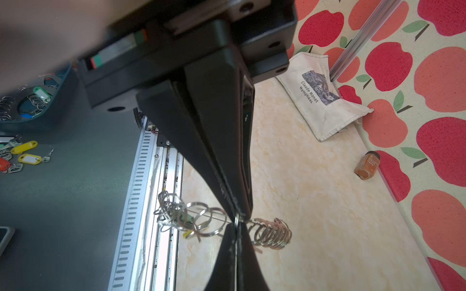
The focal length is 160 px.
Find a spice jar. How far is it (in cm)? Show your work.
Pixel: (366, 168)
Endpoints: (360, 177), (377, 152)
Apparent span = √((377 - 360)² + (177 - 152)²) = 30 px
Real span ≈ 11.1 cm
Depth = focal length · real span / apparent span = 160 · 11.1 / 30 = 59.2 cm
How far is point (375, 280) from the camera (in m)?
0.43
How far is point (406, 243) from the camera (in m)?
0.49
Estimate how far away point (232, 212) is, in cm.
9.0
